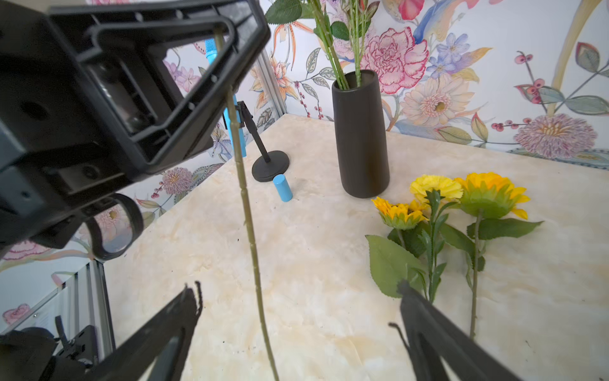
> From the viewpoint of someone standing in front of the camera but facing away from the lens, on which side, left or right, does the thin green stem at (476, 228) sit relative to the vase?
right
> If the image gets a direction arrow showing which way the gripper must move to reach the vase, does it point left or right?
right
> Which side of the thin green stem at (476, 228) is the short blue cylinder at (280, 181) not on, right or left?
right
> If the lens is focused on the short blue cylinder at (280, 181), should I tell the photographer to turn the focus farther or nearer to sharpen the thin green stem at (476, 228)?
nearer
> A scanner reads this picture one horizontal line at a time, beginning with the bottom line. Which of the bare stem at (219, 33) or the thin green stem at (476, 228) does it reach first?
the thin green stem
